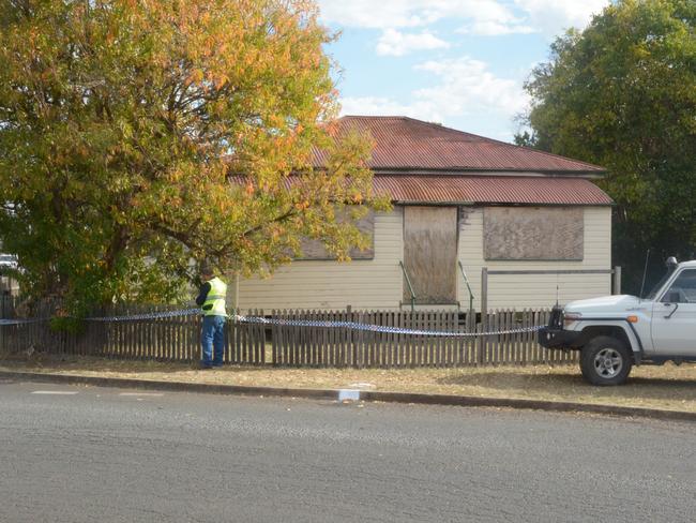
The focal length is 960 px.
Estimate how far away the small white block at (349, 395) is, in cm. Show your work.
Edge pixels: (337, 395), (360, 395)
Real size ~ 29.1 cm
Size in pixels = 360 - 337 = 23 px
Distance = focal length * real size / size in pixels = 960 * 29.1 / 23 = 1214.6 cm
